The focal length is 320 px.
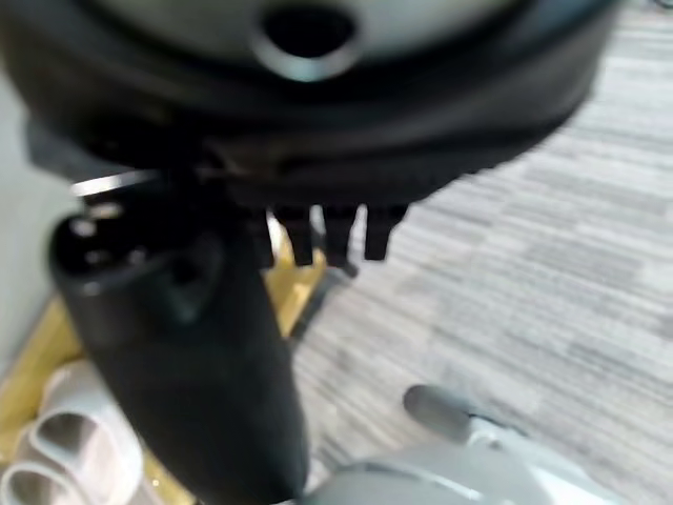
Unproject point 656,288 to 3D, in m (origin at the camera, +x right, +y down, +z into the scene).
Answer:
(0.472, 0.040, 0.459)

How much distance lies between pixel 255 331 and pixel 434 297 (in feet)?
1.850

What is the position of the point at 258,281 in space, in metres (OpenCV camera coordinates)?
(-0.018, 0.005, 0.073)

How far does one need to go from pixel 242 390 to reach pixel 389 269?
1.958 ft

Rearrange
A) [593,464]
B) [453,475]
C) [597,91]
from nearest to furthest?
[453,475] → [593,464] → [597,91]

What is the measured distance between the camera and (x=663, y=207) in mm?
485

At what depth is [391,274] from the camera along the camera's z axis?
64.8 centimetres

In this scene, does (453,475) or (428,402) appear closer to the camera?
(453,475)

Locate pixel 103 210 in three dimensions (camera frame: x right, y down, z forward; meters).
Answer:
(-0.044, -0.010, 0.060)

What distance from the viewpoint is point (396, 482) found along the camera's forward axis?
0.383ft

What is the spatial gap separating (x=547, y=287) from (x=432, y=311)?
0.187 metres

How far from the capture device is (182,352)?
63 mm

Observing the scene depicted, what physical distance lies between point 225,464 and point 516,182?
66.1 cm

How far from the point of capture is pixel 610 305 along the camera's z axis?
0.477m

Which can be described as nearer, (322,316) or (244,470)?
(244,470)

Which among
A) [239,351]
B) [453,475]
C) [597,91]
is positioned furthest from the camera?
[597,91]

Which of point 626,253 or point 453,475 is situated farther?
point 626,253

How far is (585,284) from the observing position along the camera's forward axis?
0.499 metres

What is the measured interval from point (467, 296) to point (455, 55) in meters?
0.576

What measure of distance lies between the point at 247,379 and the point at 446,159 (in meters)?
0.061

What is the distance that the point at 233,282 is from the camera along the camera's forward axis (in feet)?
0.217

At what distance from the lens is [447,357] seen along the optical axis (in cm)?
55.4

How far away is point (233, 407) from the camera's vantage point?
0.072 metres
